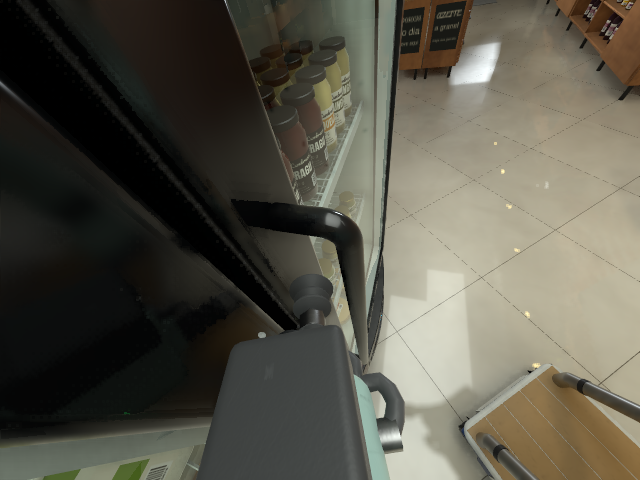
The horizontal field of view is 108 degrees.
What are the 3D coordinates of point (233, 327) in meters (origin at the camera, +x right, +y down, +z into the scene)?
(-0.035, 0.036, 0.095)

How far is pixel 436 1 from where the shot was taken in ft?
7.995

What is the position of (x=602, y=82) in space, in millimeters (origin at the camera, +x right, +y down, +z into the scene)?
(2824, -1574, 2336)

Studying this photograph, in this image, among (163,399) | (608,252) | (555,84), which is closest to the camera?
(163,399)

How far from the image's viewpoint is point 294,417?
4.7 cm

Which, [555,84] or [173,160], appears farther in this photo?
[555,84]

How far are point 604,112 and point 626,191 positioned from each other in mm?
1040

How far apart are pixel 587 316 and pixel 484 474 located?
3.107ft

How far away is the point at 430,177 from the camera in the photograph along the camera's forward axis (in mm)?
1988

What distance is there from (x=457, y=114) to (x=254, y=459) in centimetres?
311.9

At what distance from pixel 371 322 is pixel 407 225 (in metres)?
0.914

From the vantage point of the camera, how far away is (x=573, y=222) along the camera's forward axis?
60.21 inches

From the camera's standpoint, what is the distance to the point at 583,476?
0.824 metres

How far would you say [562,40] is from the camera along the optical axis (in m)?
2.983

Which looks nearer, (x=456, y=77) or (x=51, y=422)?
(x=51, y=422)

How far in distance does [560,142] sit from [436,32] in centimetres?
179.7

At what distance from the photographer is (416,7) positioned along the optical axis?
2514mm

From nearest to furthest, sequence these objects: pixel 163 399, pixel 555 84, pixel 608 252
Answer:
pixel 163 399
pixel 608 252
pixel 555 84

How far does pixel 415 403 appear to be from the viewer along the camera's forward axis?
3.712 ft

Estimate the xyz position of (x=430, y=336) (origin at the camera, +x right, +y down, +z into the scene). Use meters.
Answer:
(0.609, 0.532, 1.288)

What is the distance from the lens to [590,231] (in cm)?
147.5

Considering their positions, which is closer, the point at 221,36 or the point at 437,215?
the point at 221,36

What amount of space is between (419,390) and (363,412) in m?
1.376
